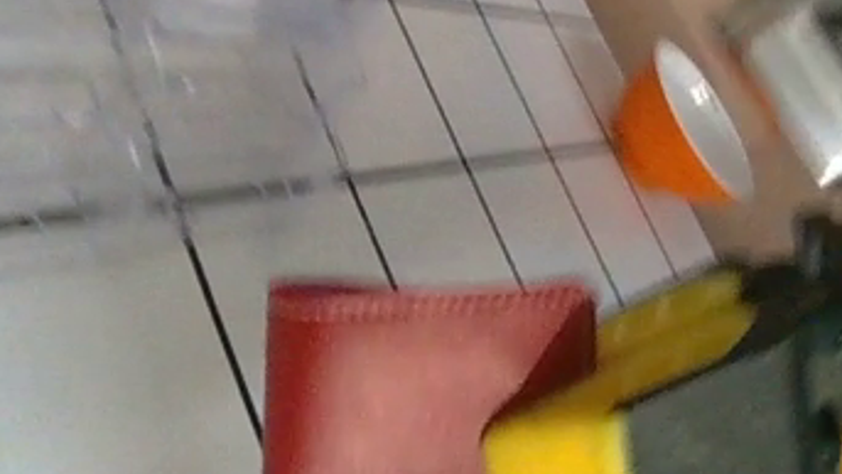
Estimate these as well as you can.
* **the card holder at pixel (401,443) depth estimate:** 8.2 in
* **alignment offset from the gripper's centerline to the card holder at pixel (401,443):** right by 0.1 in, down by 3.4 in
